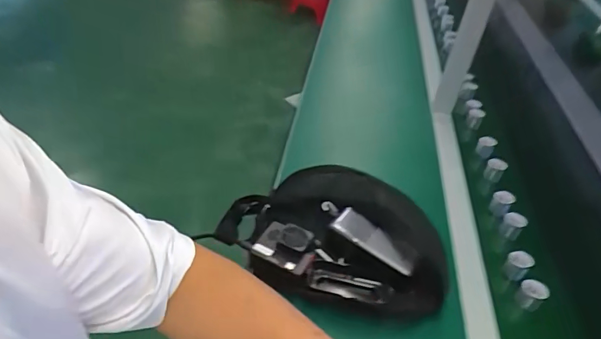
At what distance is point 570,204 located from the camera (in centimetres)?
118.4

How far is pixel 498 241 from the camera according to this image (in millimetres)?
763

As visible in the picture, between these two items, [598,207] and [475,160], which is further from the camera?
[598,207]

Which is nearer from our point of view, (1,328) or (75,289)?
(1,328)

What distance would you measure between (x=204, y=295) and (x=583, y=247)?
4.013 ft

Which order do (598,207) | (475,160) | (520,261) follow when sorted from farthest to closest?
(598,207) > (475,160) > (520,261)

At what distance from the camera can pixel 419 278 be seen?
57.1 centimetres

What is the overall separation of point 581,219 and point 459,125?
47.9 centimetres

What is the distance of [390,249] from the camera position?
0.61 meters

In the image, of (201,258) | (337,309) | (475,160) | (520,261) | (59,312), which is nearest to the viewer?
(59,312)

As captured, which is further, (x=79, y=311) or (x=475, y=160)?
(x=475, y=160)

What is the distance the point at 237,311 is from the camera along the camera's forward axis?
38.1cm

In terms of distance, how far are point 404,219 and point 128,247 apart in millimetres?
390

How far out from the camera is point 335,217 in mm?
641

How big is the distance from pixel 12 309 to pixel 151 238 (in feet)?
0.43

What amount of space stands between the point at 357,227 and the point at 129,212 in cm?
34.3

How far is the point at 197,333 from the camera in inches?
15.73

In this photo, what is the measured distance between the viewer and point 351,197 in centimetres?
66.1

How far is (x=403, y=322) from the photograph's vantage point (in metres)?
0.58

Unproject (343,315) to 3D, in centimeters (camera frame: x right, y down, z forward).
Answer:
(5.7, 19.5, 57.6)

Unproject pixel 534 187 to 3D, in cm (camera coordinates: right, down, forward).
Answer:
(66.3, 5.1, 122.5)

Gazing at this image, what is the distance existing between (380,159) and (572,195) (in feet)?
2.12

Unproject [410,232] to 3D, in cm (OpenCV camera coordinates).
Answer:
(15.3, 8.8, 60.4)
